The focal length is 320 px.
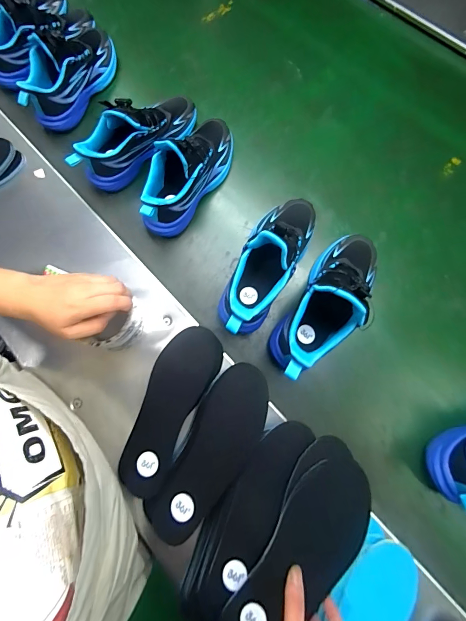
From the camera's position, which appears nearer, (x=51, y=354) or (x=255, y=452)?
(x=255, y=452)

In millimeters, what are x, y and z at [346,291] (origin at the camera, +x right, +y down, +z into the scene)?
(137, -32, 409)

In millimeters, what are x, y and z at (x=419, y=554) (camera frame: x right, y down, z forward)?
(245, 309, 529)

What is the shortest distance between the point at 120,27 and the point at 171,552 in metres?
0.991

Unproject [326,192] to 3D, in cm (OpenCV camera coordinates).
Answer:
(17.2, -22.8, 57.9)

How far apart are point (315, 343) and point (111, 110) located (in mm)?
474

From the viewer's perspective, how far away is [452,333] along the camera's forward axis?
579 mm

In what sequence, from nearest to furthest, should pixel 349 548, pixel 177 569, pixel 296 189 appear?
pixel 349 548 → pixel 177 569 → pixel 296 189

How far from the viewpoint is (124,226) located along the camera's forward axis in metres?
0.551

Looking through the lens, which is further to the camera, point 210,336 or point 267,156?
point 267,156

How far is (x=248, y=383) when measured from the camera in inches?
19.10

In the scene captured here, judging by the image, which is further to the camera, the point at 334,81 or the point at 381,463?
the point at 334,81

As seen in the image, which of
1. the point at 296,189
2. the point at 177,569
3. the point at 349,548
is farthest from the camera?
the point at 296,189

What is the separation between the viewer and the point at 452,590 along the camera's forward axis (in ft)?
1.741

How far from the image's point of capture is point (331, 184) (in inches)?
22.94

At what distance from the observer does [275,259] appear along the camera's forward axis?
506mm

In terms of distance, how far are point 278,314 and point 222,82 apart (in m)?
0.492

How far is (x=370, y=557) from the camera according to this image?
0.490 m

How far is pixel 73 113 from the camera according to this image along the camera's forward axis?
21.37 inches

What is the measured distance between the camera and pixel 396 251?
1.852 ft

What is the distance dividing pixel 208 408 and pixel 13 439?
0.277 metres

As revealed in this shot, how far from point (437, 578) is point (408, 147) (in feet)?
2.190

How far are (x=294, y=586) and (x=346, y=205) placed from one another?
527 millimetres
